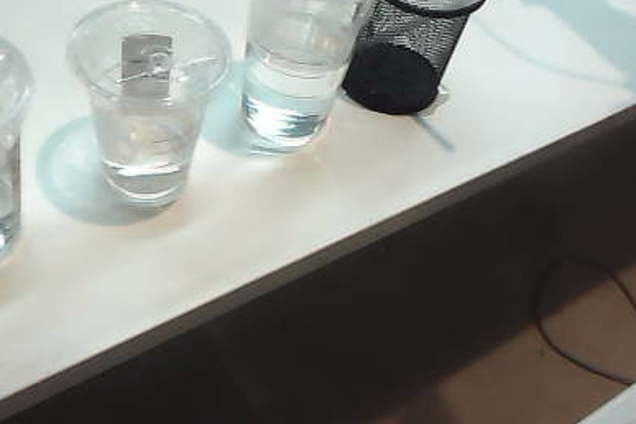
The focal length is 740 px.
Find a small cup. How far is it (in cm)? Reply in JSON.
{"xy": [148, 58], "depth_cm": 44.5}
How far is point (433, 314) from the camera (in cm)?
132.1
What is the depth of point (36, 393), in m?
0.417
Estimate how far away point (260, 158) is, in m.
0.539
